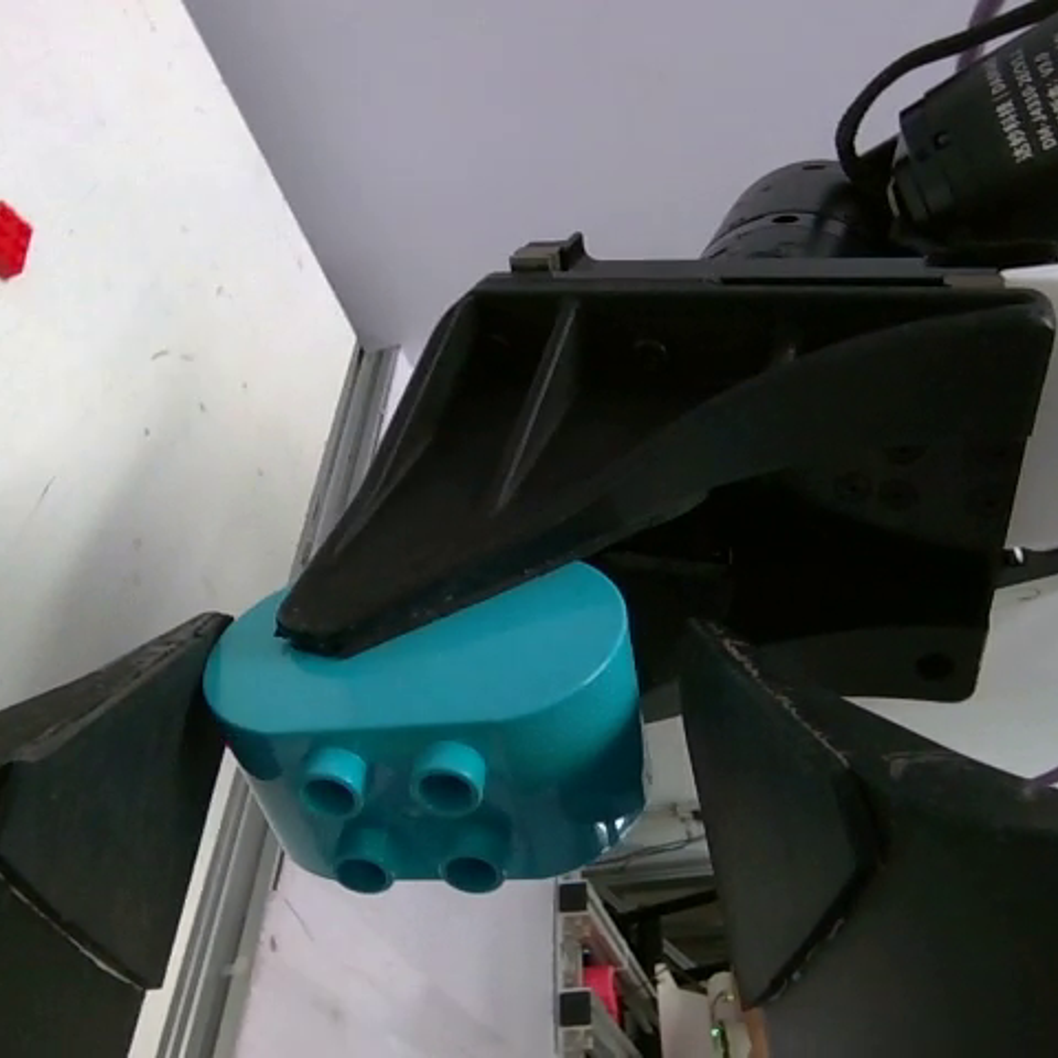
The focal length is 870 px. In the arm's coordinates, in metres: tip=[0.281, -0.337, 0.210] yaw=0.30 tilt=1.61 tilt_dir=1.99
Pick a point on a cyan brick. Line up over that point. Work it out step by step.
Cyan brick: at (459, 717)
Where the gripper would land: left of the image
Error right in the image ≈ -0.021 m, after correcting for the viewing angle (in raw pixels, the point is right of the landing spot)
Error up in the image ≈ -0.033 m
Image right, in the arm's axes = (cos(yaw), sin(yaw)) = (cos(0.30), sin(0.30)) = (0.955, 0.296)
Image up, in the arm's axes = (-sin(yaw), cos(yaw)) = (-0.296, 0.955)
Move = error right * image right + error up * image up = -0.021 * (0.955, 0.296) + (-0.033) * (-0.296, 0.955) = (-0.010, -0.038) m
New position = tip + move = (0.281, -0.337) + (-0.010, -0.038) = (0.271, -0.375) m
Distance to move = sqrt((-0.010)^2 + (-0.038)^2) = 0.039 m
Lined up already (within 0.02 m)? 0.039 >= 0.02, so no
